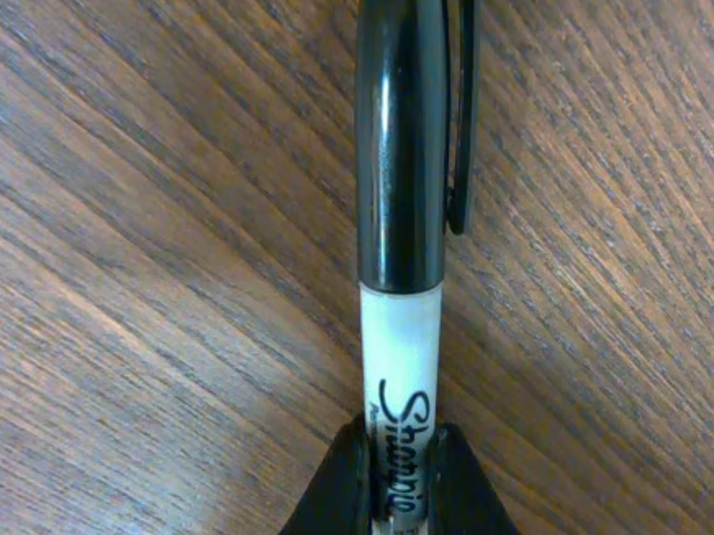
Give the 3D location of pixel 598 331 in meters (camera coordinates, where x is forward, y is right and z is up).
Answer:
(0.096, 0.046, -0.012)

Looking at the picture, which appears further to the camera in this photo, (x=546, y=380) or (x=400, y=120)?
(x=546, y=380)

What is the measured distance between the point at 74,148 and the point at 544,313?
80 mm

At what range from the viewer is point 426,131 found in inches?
2.66

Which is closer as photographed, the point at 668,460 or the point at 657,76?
the point at 657,76

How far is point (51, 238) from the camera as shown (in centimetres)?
8.3

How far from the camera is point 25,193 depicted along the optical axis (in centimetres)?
8.1

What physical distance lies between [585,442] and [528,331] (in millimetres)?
31

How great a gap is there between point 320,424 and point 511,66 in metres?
0.070

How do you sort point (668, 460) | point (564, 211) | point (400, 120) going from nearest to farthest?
point (400, 120)
point (564, 211)
point (668, 460)

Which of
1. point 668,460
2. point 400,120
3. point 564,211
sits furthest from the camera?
point 668,460

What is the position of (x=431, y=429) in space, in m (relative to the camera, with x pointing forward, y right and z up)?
(0.085, 0.012, -0.026)

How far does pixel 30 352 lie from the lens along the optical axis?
9.0cm

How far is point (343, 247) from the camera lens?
0.087 metres

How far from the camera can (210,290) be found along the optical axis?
0.088m

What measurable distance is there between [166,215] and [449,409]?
6.0 centimetres

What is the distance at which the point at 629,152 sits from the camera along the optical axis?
85mm

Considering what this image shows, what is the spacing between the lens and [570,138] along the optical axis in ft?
0.273

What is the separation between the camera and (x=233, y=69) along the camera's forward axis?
0.076 metres

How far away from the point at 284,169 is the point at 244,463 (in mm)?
55

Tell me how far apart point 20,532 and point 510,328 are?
96mm

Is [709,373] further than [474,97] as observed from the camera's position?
Yes

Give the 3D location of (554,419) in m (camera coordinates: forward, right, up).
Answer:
(0.103, 0.039, -0.030)
